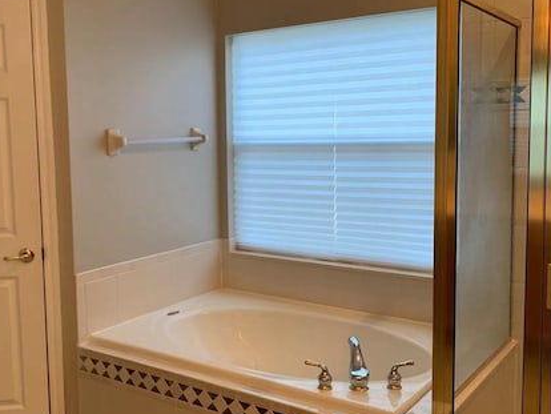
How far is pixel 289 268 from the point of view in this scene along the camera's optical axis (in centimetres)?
355

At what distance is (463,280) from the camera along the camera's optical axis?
2344 mm

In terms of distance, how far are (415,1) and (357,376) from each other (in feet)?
5.42

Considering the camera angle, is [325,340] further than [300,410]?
Yes

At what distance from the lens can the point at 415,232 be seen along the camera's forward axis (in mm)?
3196

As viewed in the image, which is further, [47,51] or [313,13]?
[313,13]

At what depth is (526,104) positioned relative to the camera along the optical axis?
2459 millimetres

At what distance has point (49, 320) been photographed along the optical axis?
9.57 feet

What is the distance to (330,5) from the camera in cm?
323

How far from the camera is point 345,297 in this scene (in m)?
3.38

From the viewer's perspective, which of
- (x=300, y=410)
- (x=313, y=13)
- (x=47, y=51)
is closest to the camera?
(x=300, y=410)

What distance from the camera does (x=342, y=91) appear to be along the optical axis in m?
3.34

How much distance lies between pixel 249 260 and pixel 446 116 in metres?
1.79

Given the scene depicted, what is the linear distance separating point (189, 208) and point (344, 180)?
834mm

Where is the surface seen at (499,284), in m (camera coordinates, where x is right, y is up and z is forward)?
(0.83, -0.29, 2.55)

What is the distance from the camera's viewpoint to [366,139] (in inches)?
130

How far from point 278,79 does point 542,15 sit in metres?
1.59

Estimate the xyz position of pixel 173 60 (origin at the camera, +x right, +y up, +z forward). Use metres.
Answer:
(-0.52, 0.75, 3.37)

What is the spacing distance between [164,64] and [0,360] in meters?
1.61

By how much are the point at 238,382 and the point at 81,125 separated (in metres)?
1.31

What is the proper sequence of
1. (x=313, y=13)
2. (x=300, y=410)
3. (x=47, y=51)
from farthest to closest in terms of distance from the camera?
1. (x=313, y=13)
2. (x=47, y=51)
3. (x=300, y=410)

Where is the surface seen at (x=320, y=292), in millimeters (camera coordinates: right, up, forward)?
(227, -439, 3458)

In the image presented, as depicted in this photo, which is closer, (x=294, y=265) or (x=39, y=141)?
(x=39, y=141)
